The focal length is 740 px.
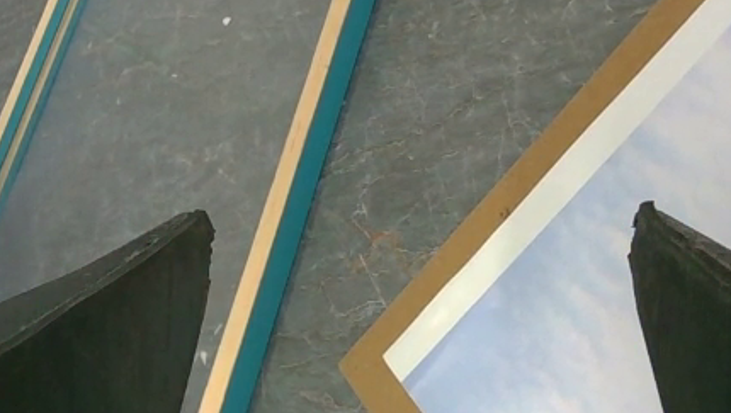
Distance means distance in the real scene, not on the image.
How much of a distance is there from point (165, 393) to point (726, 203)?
0.237m

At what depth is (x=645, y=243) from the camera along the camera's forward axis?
0.444 feet

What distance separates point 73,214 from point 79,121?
0.078m

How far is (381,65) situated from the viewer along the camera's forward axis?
1.363 feet

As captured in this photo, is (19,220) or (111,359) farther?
(19,220)

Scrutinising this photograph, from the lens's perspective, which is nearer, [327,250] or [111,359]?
[111,359]

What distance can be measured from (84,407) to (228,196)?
1.193 ft

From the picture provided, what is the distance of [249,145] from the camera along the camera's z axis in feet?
1.514

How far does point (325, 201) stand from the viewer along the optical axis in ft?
1.352

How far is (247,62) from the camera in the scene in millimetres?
483

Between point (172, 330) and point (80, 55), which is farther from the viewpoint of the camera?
point (80, 55)

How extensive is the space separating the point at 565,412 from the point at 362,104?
0.200 meters

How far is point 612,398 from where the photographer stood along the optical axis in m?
0.291

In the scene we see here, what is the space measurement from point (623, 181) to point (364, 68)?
0.565ft

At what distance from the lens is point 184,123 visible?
50.3cm

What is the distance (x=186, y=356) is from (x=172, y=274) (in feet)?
0.059

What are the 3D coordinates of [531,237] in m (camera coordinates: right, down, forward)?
(0.075, 0.014, 0.328)

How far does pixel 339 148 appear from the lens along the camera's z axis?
1.368 ft

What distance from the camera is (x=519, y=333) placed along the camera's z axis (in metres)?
0.320

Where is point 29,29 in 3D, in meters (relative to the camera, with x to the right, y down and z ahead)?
(-0.299, -0.159, 0.671)

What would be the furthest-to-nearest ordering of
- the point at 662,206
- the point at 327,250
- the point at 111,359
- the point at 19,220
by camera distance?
1. the point at 19,220
2. the point at 327,250
3. the point at 662,206
4. the point at 111,359

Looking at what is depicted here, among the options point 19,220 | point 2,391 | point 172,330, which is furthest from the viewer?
point 19,220

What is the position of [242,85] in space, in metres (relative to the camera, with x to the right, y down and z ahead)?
(-0.079, -0.079, 0.480)
